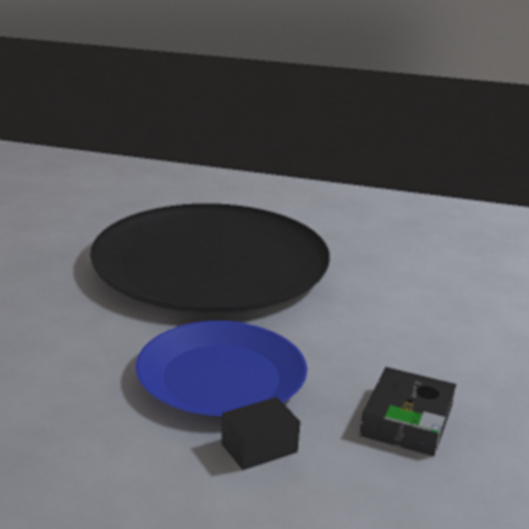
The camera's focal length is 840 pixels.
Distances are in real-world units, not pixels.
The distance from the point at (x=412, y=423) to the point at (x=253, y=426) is 11.6 centimeters.
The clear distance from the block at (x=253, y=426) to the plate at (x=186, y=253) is 15.1 centimeters.
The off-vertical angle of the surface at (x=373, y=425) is 0 degrees.
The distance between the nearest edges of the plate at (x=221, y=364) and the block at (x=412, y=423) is 5.4 centimeters.
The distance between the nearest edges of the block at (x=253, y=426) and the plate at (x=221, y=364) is 0.5 centimeters.
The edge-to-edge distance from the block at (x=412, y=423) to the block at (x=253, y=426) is 5.1 centimeters.
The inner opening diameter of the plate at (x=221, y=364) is 13.4 centimeters.
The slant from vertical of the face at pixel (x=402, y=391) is 90 degrees.
